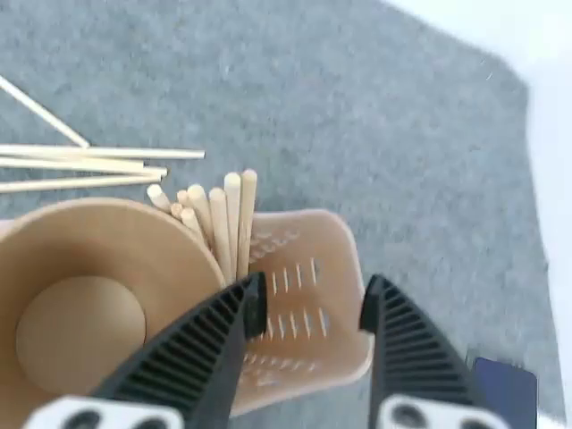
Operator: So which is further, the spot at pixel (396, 165) or the spot at pixel (99, 77)?
Robot: the spot at pixel (396, 165)
Operator: For the spot at pixel (96, 135) and the spot at pixel (551, 74), whose distance to the camera is larger?
Robot: the spot at pixel (551, 74)
Operator: Quick check: how far is the spot at pixel (96, 135) from the spot at pixel (189, 37) (mm)?
Robot: ~132 millimetres
Operator: In terms of distance from the camera, does the spot at pixel (488, 52) exceed the spot at pixel (189, 37)?
Robot: yes
Operator: distance from camera to the spot at pixel (187, 351) (mm)?
Robot: ~90 millimetres
